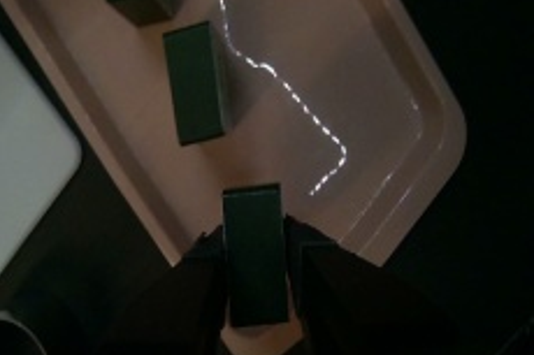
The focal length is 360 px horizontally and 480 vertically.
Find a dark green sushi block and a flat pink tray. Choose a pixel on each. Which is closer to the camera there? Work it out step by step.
Dark green sushi block: pixel (251, 226), depth ≈ 12.3 cm
Flat pink tray: pixel (381, 63), depth ≈ 18.5 cm
Depths: 12.3 < 18.5
Closer: dark green sushi block
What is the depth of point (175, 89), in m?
0.15
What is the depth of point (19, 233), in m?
0.20
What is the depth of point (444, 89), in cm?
17.8
